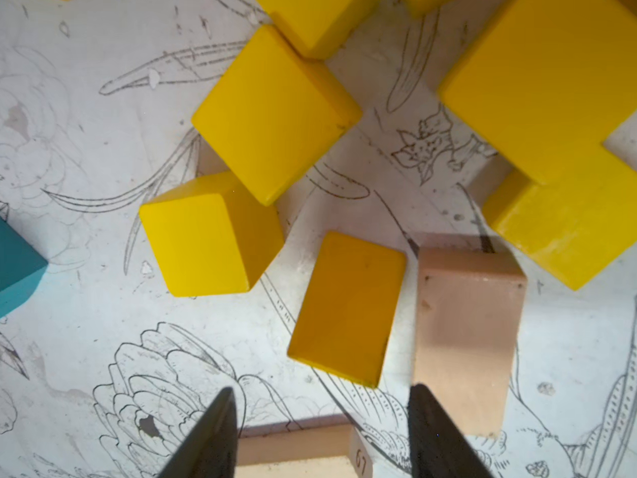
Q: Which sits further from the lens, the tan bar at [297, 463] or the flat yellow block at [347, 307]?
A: The tan bar.
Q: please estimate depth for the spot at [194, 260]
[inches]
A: 4.1 in.
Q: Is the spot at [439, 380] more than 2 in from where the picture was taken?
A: Yes.
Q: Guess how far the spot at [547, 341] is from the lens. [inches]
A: 4.7 in.
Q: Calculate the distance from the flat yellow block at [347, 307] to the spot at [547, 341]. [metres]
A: 0.069 m.
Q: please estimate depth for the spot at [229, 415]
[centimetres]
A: 9.1 cm.
